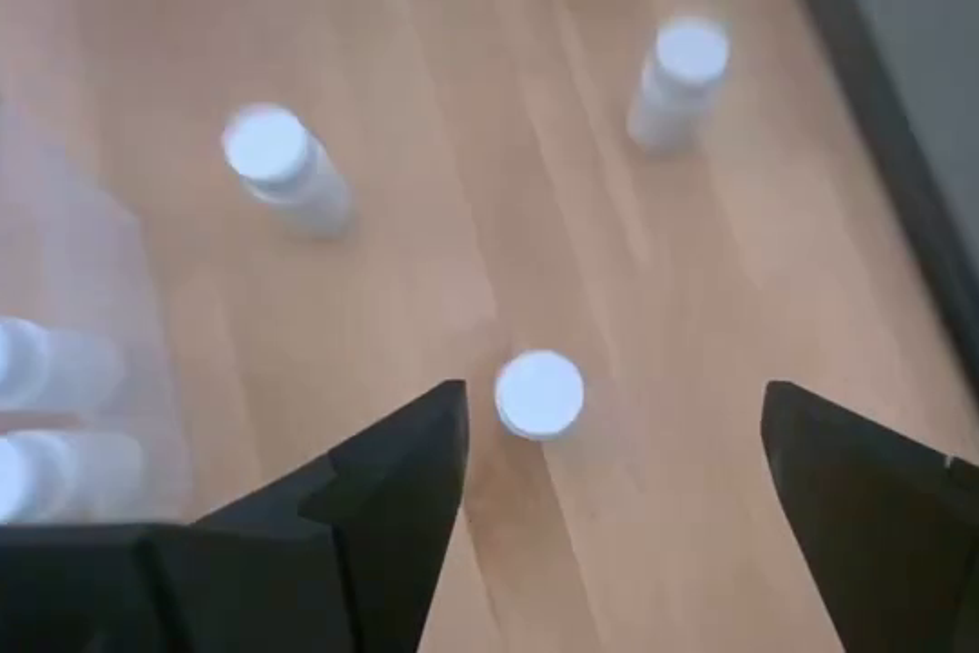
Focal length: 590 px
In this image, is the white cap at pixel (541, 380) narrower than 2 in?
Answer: Yep
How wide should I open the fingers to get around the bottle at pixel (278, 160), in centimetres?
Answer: 3.9 cm
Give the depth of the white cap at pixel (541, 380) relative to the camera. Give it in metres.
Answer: 0.254 m
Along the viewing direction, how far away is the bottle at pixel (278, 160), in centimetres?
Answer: 26.4 cm
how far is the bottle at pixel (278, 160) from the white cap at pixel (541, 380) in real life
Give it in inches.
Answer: 6.1 in
